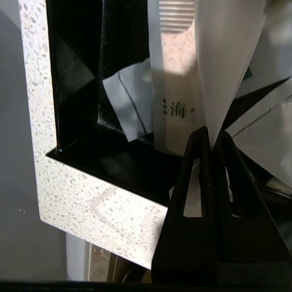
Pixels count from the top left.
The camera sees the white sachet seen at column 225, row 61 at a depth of eleven centimetres.
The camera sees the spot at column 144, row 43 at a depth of fourteen centimetres.
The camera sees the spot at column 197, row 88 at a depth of fourteen centimetres.
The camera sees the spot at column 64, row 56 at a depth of thirteen centimetres.
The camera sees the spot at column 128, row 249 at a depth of twenty-eight centimetres.
